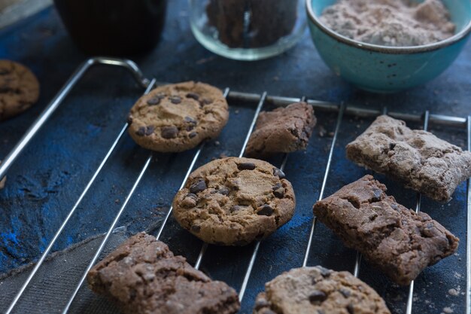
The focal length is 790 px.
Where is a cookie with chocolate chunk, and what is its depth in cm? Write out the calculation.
Position in the image: (235, 201)
Edge pixels: (173, 208), (293, 195)
Span in pixels = √((293 - 173)² + (208 - 195)²) = 121 px
Real span ≈ 6.4 cm
Distance = focal length · real span / span in pixels = 790 · 6.4 / 121 = 41.8 cm
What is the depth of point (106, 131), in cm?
50.3
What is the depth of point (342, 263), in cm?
40.8
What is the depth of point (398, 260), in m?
0.381
